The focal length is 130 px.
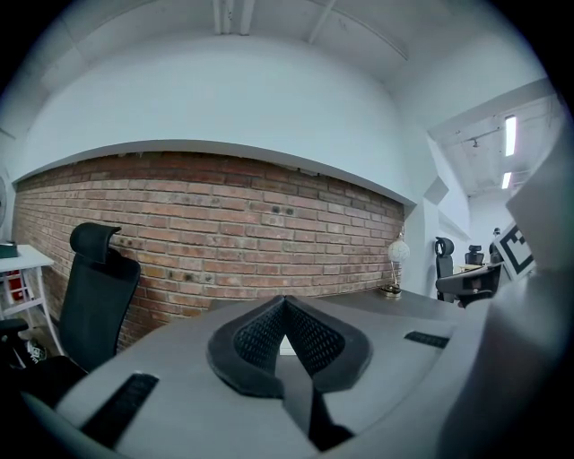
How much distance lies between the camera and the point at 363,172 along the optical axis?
0.645 meters

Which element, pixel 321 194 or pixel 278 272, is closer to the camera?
pixel 278 272

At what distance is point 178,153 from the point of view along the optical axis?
1.695ft

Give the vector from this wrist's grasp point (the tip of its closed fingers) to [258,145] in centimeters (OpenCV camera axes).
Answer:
(-10.7, -40.0, 38.4)

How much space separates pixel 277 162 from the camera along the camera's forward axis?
23.61 inches

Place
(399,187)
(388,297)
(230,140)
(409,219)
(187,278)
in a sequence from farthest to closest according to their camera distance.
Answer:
1. (409,219)
2. (399,187)
3. (388,297)
4. (187,278)
5. (230,140)

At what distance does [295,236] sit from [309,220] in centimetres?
11.3

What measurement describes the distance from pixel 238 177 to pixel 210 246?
34.4cm

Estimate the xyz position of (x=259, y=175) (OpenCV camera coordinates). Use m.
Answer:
(-0.114, -0.271, 0.628)

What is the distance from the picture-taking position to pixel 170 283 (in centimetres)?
49.4

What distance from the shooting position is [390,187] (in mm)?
713

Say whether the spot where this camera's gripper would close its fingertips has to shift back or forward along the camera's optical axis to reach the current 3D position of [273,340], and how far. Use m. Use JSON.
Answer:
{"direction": "back", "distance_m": 0.025}

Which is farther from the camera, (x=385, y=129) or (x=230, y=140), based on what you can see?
(x=385, y=129)

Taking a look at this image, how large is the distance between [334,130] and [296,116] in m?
0.224

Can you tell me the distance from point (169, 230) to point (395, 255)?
115.9 centimetres

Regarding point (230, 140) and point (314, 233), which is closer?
point (230, 140)

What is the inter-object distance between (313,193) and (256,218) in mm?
333

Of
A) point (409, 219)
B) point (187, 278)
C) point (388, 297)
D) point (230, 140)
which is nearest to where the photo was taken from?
point (230, 140)

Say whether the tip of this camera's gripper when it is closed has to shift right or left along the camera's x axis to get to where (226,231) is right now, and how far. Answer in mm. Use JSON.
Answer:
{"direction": "left", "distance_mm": 261}

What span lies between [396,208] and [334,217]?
680mm

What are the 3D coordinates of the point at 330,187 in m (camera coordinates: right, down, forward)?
(0.272, -0.247, 0.734)

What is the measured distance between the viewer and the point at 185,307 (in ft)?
1.655

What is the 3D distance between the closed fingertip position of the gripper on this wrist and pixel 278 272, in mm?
548

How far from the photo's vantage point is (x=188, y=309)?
0.508 m

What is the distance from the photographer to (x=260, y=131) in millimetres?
498

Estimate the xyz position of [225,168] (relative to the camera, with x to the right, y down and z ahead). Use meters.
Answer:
(-0.273, -0.294, 0.583)

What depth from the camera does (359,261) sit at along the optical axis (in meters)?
0.775
